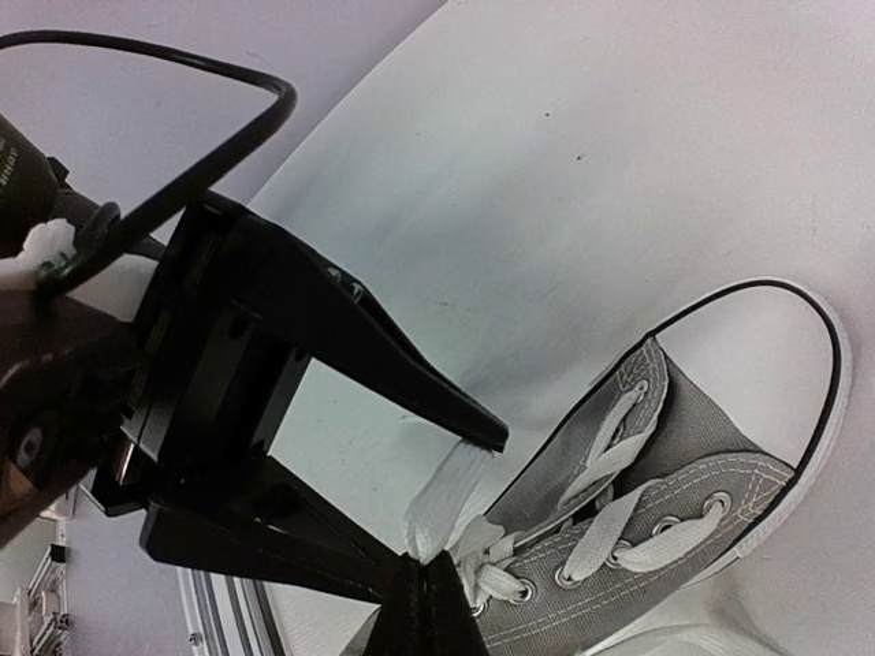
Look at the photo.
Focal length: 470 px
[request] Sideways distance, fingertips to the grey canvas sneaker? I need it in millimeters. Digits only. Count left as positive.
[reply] -81
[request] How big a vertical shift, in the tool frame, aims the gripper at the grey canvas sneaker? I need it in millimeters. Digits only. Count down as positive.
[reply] -2
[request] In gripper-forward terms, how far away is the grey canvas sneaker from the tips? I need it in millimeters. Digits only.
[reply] 36
